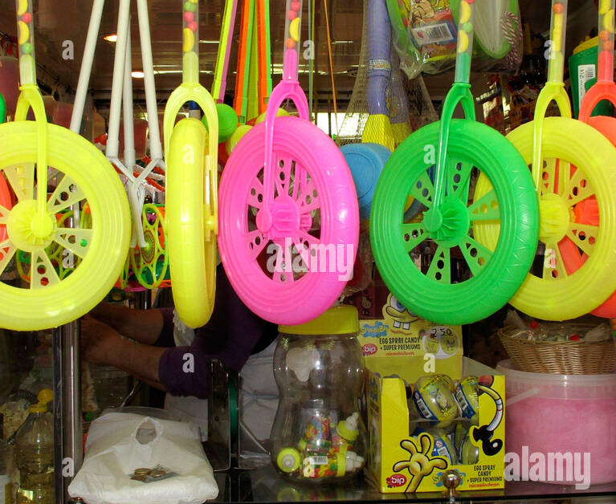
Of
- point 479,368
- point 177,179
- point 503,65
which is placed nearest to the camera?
point 177,179

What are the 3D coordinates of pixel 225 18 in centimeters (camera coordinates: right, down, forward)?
(-11, -31, 107)

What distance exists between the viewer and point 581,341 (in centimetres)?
142

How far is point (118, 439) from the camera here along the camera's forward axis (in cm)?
141

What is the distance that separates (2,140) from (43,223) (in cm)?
10

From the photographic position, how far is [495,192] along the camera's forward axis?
2.98 ft

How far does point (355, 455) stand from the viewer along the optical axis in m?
1.41

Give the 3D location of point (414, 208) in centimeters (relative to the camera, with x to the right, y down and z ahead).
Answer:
(13, -5, 102)

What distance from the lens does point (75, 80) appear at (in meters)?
2.96

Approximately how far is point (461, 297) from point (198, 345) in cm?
83

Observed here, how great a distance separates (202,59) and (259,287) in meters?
1.99

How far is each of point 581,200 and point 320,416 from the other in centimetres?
68

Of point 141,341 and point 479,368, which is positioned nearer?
point 479,368

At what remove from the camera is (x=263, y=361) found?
5.45 feet

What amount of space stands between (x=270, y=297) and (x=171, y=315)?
1.42 meters

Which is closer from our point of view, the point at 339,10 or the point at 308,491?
the point at 308,491

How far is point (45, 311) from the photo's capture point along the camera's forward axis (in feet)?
2.82

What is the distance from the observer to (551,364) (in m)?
1.43

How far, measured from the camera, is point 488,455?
134cm

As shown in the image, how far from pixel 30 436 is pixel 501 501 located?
81 centimetres

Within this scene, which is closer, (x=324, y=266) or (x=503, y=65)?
(x=324, y=266)

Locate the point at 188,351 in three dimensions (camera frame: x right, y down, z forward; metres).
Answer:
(-0.26, 0.22, 1.76)

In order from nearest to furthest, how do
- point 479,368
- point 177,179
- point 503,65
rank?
point 177,179 → point 503,65 → point 479,368
